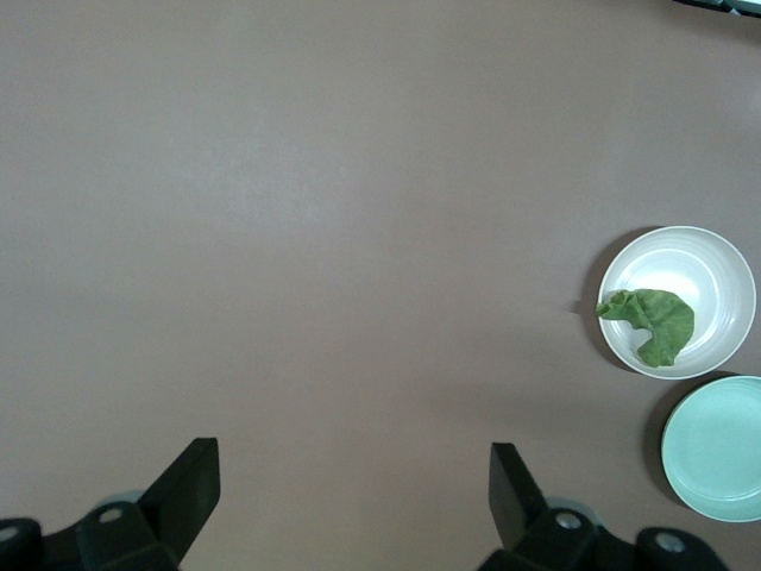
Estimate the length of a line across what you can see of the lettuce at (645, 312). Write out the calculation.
Actual size ≈ 10.8 cm
Endpoints: (624, 290), (680, 350)
Apparent size = √((680 - 624)² + (350 - 290)²) = 82 px
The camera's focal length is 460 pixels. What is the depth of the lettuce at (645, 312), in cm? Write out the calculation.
Distance = focal length · actual size / apparent size = 460 · 10.8 / 82 = 60.6 cm
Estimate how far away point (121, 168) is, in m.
0.62
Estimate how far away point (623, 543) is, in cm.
10.5
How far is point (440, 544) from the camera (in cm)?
64.3
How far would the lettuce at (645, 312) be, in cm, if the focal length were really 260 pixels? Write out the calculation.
Distance = focal length · actual size / apparent size = 260 · 10.8 / 82 = 34.2 cm
